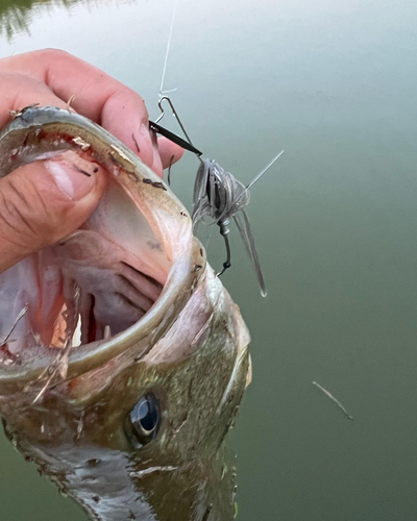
Question: Tell which is farther away: point 33,280 or the fishing lure near 226,207. Use a full sentence.
Answer: Checking point 33,280 against the fishing lure near 226,207, the farther from the camera turns out to be the fishing lure near 226,207.

Question: Estimate depth: point 127,276. Use cm. Use a full sentence.
Answer: The depth of point 127,276 is 14.6 centimeters.

Question: From point 33,280, how far is the fishing lure near 226,207, in cm? Use a full sentence.
Answer: As the crow flies, point 33,280 to the fishing lure near 226,207 is 6.1 centimeters.

Question: i need the depth for point 154,385
Use cm. Use a full sentence.
Answer: In camera coordinates, point 154,385 has a depth of 12.5 centimeters.

Question: How far off is point 131,366 from whoever took this picture, in cm? Use a full sentence.
Answer: The distance from the camera to point 131,366 is 12.0 centimeters.

